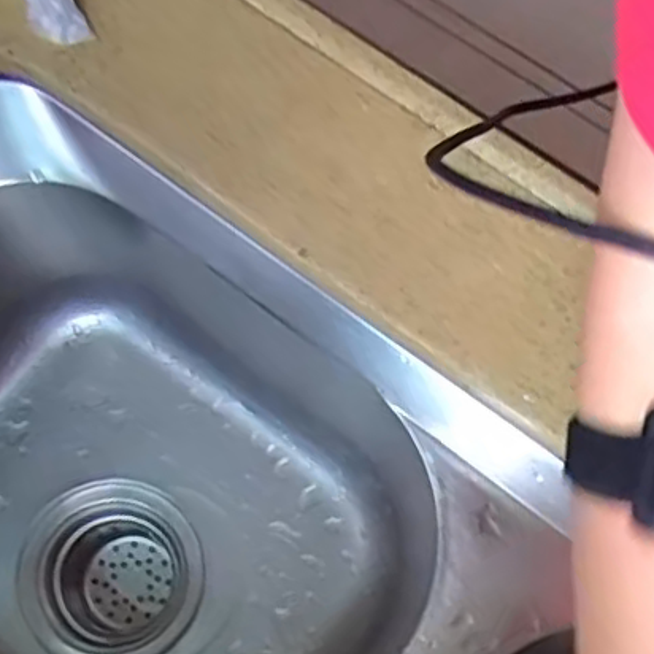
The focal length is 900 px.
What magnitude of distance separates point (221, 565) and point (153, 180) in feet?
0.776

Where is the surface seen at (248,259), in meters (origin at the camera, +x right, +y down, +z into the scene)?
(-0.035, -0.030, 0.405)

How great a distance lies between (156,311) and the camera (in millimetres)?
537

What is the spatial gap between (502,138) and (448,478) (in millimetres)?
149

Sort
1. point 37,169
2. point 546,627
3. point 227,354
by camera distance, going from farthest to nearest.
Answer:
1. point 227,354
2. point 37,169
3. point 546,627

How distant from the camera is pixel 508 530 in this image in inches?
15.09

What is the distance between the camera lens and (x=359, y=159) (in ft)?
1.302

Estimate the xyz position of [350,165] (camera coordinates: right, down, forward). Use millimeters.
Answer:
(10, -70, 396)

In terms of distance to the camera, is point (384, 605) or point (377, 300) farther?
point (384, 605)

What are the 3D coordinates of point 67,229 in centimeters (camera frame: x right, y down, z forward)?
(-14.0, -5.2, 48.9)

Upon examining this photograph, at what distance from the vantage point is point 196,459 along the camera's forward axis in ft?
1.778

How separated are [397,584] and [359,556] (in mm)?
33

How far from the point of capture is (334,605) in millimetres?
508

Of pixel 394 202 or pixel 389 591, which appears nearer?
pixel 394 202

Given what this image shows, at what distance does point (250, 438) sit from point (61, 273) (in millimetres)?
146

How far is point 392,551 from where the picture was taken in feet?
1.635

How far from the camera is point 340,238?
38.5 cm

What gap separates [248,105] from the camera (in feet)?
1.329

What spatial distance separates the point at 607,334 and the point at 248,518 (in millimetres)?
325

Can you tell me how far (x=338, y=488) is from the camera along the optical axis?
52.6 centimetres

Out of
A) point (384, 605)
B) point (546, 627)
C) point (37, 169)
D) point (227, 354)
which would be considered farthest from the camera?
point (227, 354)

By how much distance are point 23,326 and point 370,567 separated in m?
0.249

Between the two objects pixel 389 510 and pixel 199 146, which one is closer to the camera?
pixel 199 146
